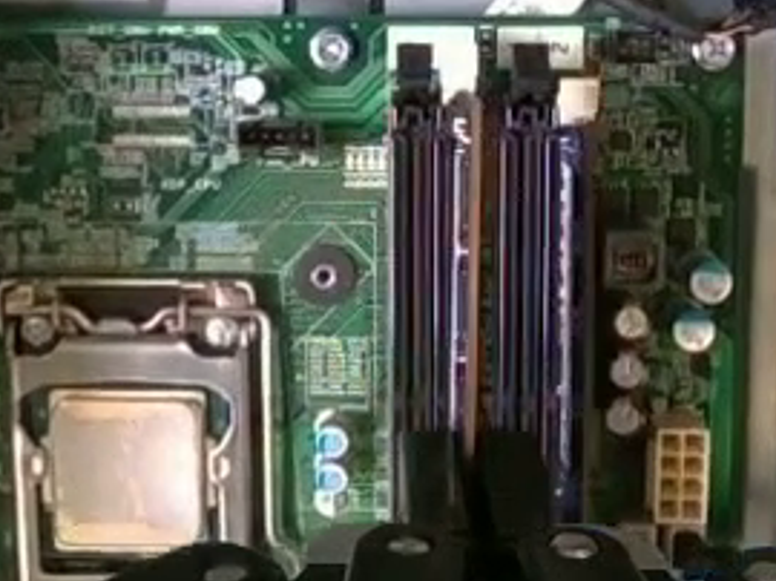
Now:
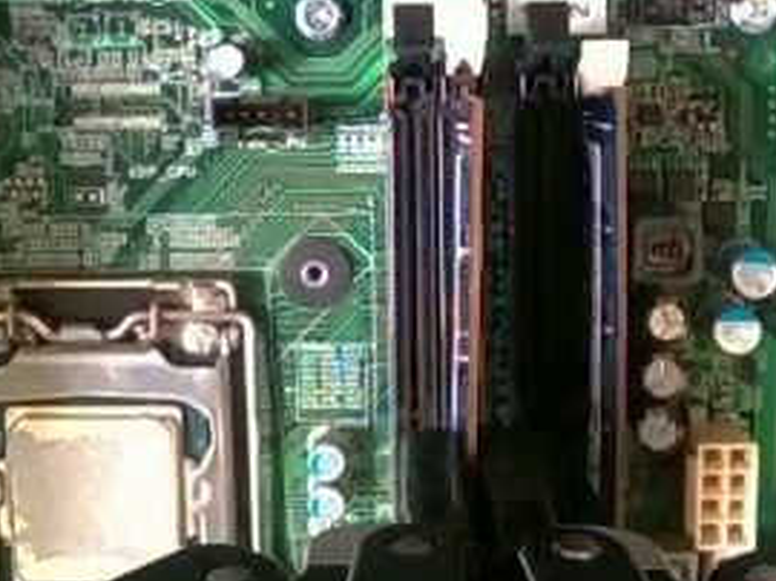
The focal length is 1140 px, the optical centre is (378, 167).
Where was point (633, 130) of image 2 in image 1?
[605, 154]
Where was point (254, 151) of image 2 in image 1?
[272, 167]
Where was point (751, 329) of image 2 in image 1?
[706, 330]
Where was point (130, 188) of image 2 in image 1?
[162, 198]
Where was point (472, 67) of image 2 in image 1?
[465, 98]
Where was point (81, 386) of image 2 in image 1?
[117, 372]
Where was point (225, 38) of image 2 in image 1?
[248, 69]
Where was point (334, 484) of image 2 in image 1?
[338, 461]
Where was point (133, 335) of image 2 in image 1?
[163, 327]
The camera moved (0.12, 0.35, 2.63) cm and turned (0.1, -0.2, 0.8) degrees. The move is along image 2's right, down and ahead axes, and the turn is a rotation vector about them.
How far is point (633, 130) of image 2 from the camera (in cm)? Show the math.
In image 1: (605, 154)
Lens distortion: small
Without the rotation = (605, 154) rotated by (-0.1, 0.2, -0.8) degrees = (609, 153)
Disparity in x = 609 − 633 = -24 px
Pixels from centre = 609 − 378 = 231 px
Depth = (focal length × move right − pixels from centre × move ahead) / disparity = (1140 × 0.12 − 231 × 2.63) / (-24) = (136.8 − 607.53) / (-24) = -470.73 / (-24) = 19.6 cm
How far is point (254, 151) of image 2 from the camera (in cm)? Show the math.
In image 1: (272, 167)
Lens distortion: small
Without the rotation = (272, 167) rotated by (-0.1, 0.2, -0.8) degrees = (276, 170)
Disparity in x = 276 − 254 = 22 px
Pixels from centre = 276 − 378 = -102 px
Depth = (focal length × move right − pixels from centre × move ahead) / disparity = (1140 × 0.12 − (-102) × 2.63) / 22 = (136.8 − (-268.26)) / 22 = 405.06 / 22 = 18.4 cm
